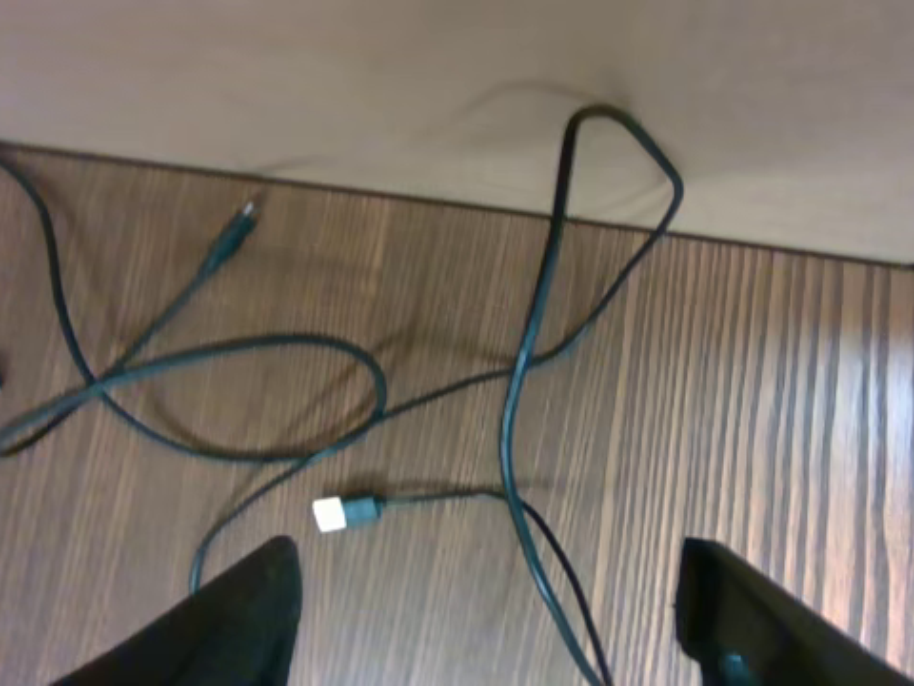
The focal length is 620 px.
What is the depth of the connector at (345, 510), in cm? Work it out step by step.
Actual span ≈ 3.3 cm
Endpoints: (314, 517), (383, 503)
Apparent span = √((383 − 314)² + (517 − 503)²) = 70 px
Distance = focal length × actual span ÷ apparent span = 620 × 3.3 ÷ 70 = 29.2 cm
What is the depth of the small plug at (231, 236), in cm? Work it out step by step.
Actual span ≈ 4.0 cm
Endpoints: (206, 271), (255, 205)
Apparent span = √((255 − 206)² + (271 − 205)²) = 82 px
Distance = focal length × actual span ÷ apparent span = 620 × 4.0 ÷ 82 = 30.2 cm
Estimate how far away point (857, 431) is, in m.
0.293
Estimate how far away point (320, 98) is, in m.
0.204
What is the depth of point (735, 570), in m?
0.079
